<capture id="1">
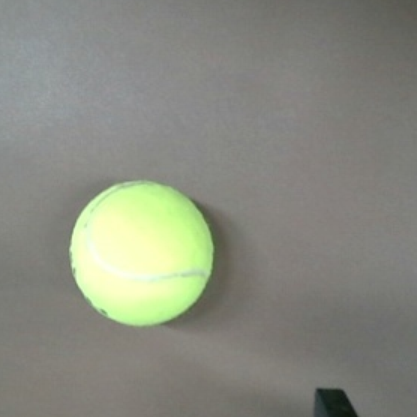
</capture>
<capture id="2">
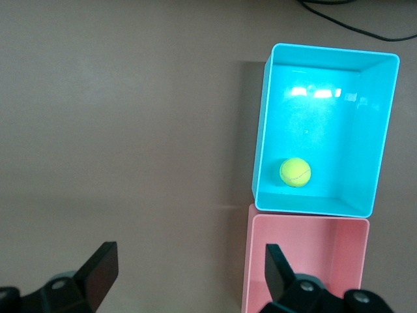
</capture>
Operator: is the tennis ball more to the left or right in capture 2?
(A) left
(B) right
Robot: (B)
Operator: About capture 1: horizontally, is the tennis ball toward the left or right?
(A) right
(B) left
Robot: (B)
